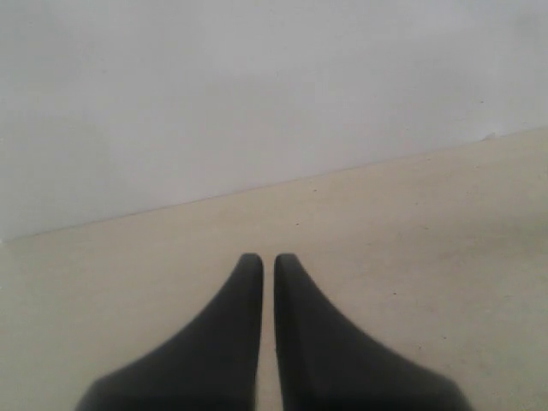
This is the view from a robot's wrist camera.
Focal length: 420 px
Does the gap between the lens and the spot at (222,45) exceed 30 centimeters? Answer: yes
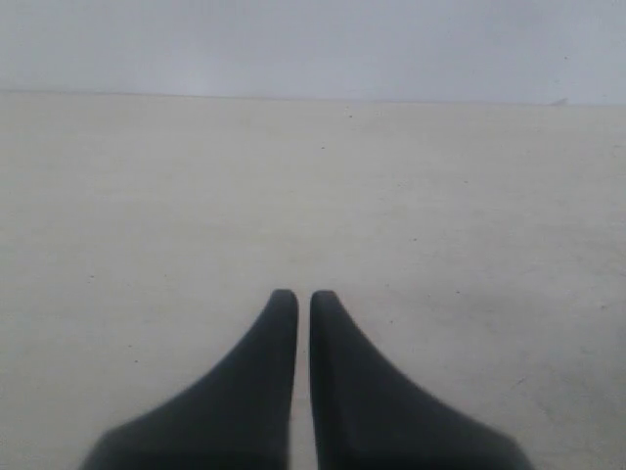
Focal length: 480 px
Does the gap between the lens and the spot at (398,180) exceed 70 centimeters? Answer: no
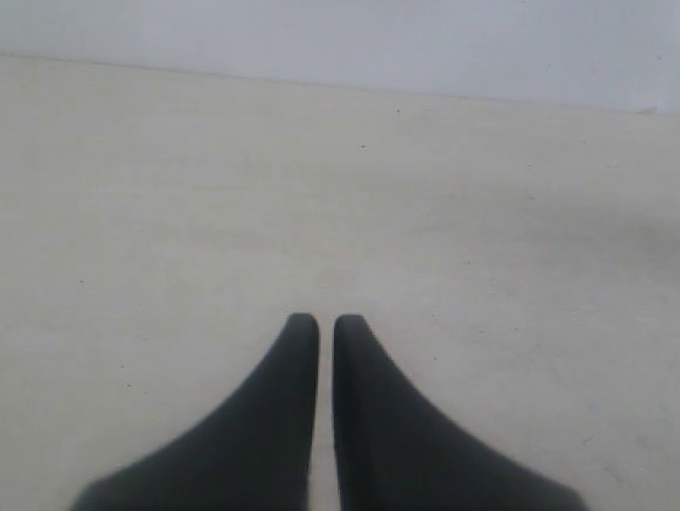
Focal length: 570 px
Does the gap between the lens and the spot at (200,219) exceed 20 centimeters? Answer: yes
